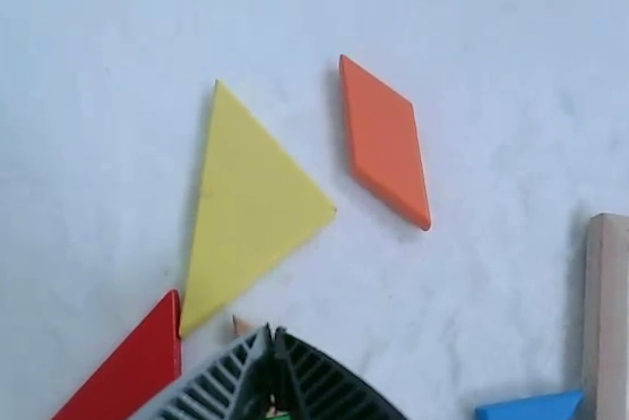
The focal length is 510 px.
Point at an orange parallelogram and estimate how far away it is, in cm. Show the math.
Pixel: (382, 140)
Edges: (348, 148), (418, 137)
Apparent size = √((418 − 348)² + (148 − 137)²) = 71 px
Physical size ≈ 2.6 cm
Distance = focal length × physical size ÷ apparent size = 510 × 2.6 ÷ 71 = 18.7 cm
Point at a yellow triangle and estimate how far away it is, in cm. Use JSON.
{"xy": [243, 207], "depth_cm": 16.8}
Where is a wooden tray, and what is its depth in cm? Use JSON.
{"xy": [618, 357], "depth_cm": 16.5}
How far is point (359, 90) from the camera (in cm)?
18.5
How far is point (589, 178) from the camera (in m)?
0.184
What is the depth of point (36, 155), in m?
0.180
